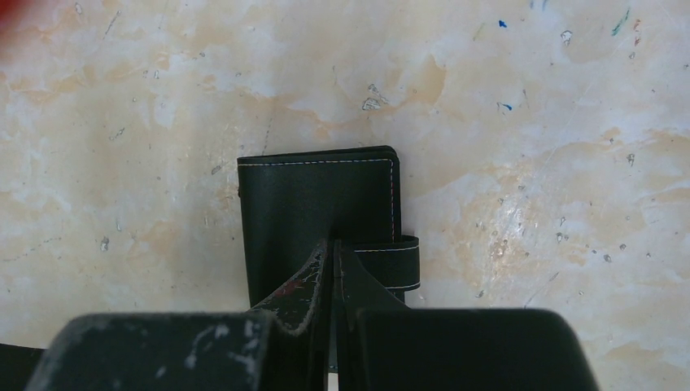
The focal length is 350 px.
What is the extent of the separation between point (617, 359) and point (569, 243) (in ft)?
0.18

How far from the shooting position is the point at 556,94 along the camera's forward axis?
14.6 cm

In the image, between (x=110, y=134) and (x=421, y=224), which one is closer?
(x=421, y=224)

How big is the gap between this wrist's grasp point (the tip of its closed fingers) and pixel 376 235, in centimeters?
2.0

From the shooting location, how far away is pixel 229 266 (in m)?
0.19

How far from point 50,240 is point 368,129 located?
0.20 metres

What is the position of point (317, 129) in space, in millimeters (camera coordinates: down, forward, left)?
(-33, 169, 13)

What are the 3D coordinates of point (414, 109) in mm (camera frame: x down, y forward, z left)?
(-40, 159, -31)

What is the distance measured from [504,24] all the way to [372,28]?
0.06m

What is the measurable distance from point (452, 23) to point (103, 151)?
7.61 inches

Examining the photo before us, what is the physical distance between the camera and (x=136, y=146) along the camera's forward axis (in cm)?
19.0

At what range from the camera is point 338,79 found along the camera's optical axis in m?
0.16

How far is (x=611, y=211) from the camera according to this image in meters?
0.15

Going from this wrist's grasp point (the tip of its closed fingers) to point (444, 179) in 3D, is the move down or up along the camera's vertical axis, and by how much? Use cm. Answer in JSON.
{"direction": "up", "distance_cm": 2.9}

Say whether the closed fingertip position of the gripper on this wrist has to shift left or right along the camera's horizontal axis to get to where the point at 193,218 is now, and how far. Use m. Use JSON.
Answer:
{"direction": "left", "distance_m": 0.078}

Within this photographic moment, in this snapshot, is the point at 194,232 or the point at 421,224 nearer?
the point at 421,224

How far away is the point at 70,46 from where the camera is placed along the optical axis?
19.1cm

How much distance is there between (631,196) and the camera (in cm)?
14.5

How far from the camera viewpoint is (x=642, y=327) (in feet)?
0.49

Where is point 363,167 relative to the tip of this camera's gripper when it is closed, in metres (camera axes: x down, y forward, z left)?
(-0.034, 0.004, -0.012)

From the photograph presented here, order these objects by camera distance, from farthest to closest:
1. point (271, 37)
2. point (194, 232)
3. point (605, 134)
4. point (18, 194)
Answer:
1. point (18, 194)
2. point (194, 232)
3. point (271, 37)
4. point (605, 134)

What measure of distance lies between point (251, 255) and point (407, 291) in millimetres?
76

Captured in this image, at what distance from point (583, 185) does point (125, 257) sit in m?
0.24

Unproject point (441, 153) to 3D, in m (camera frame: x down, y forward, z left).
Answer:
(-0.020, 0.158, -0.043)

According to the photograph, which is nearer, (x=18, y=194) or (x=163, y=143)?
(x=163, y=143)

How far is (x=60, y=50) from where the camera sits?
0.19 meters

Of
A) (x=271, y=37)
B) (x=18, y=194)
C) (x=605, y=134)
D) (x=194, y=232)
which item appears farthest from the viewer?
(x=18, y=194)
